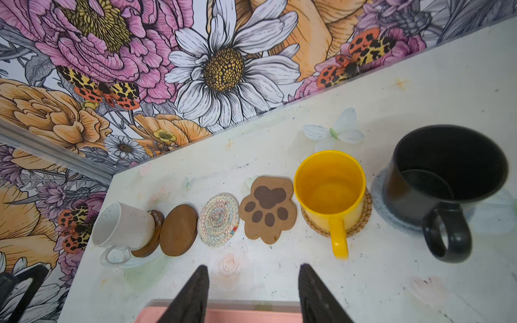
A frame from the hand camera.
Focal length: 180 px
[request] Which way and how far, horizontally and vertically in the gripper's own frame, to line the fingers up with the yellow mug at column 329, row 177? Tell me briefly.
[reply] Shift 0.122 m to the right and 0.048 m down.
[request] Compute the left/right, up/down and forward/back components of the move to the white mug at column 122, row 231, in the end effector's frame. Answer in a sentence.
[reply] Go 0.267 m to the left, 0.186 m down and 0.224 m forward.
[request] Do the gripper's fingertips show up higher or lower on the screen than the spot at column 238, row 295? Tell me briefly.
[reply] The gripper's fingertips are higher in the photo.
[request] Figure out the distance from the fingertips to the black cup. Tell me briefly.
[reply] Something like 0.273 m.
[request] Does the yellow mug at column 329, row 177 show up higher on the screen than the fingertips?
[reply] Yes.
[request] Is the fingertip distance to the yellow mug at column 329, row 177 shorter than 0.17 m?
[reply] No.
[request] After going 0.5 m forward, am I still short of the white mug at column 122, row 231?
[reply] No.
